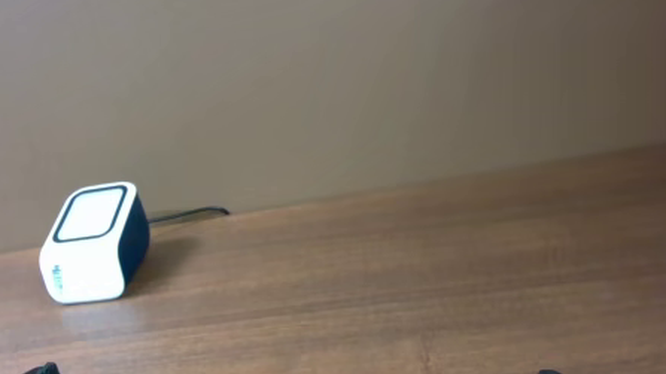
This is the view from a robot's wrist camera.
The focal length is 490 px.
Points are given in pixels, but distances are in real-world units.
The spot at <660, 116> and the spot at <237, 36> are 519 millimeters apart.
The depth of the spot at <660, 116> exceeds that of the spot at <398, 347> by 259 millimeters.
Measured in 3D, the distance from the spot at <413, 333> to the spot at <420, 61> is 329 millimeters.
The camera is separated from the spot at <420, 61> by 577 millimeters.
